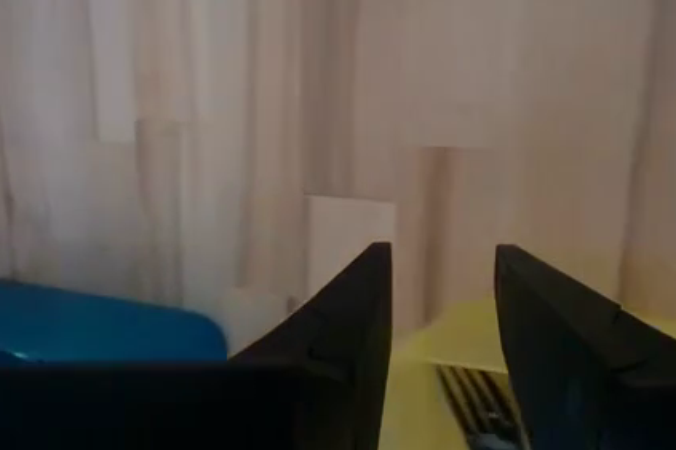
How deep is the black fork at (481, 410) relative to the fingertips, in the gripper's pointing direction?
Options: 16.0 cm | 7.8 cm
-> 7.8 cm
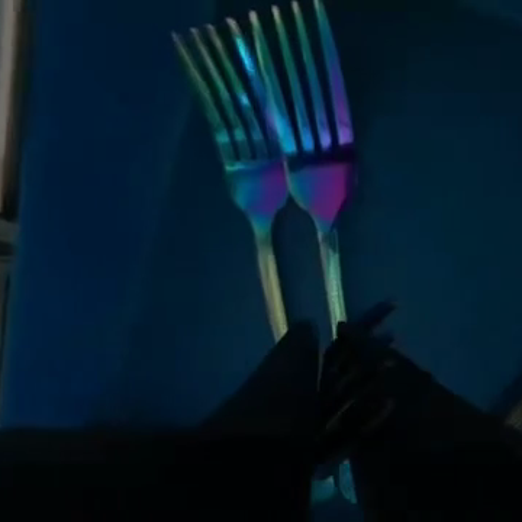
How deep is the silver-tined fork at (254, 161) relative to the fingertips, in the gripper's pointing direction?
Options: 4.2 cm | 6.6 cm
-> 6.6 cm
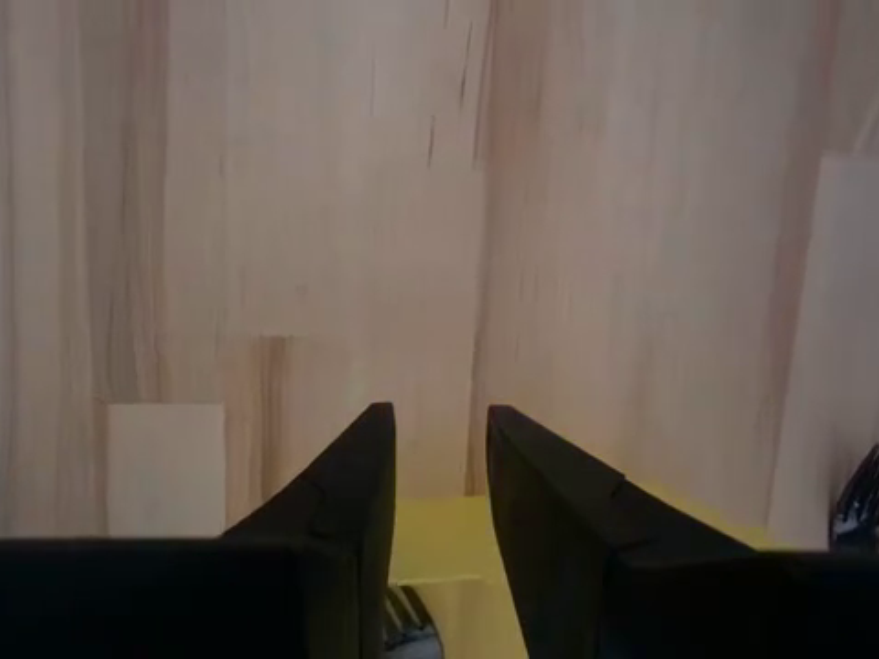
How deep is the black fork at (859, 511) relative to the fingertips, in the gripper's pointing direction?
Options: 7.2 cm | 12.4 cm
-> 12.4 cm
